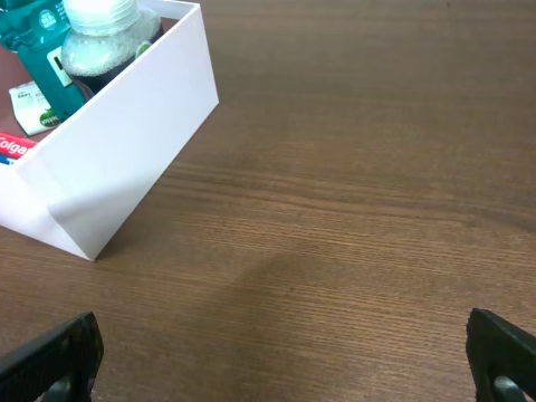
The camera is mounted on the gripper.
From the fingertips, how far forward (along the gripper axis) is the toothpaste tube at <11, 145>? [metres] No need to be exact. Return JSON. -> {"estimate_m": 0.21}
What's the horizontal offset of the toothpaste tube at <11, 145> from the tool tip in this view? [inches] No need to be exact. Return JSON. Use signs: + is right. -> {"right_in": -9}
